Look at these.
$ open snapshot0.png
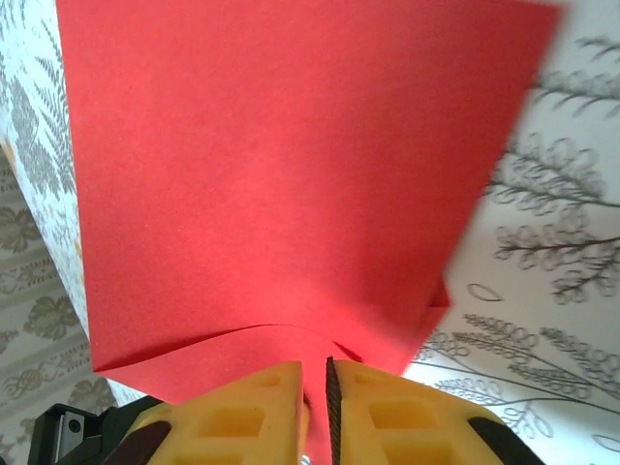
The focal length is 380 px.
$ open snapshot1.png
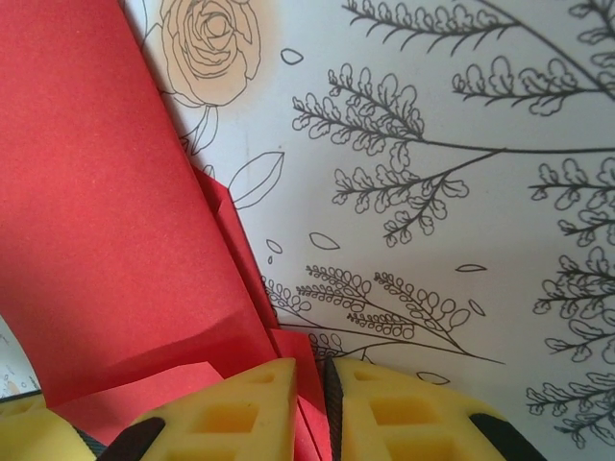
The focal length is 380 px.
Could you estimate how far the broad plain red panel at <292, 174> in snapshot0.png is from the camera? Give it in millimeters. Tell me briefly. About 100 mm from the camera.
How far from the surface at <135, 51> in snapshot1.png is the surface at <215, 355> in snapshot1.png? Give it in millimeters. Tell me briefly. Around 77 mm.
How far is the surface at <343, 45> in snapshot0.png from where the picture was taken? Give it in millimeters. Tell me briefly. Somewhere near 79 mm.
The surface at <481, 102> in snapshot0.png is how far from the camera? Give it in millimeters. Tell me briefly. Looks like 69 mm.
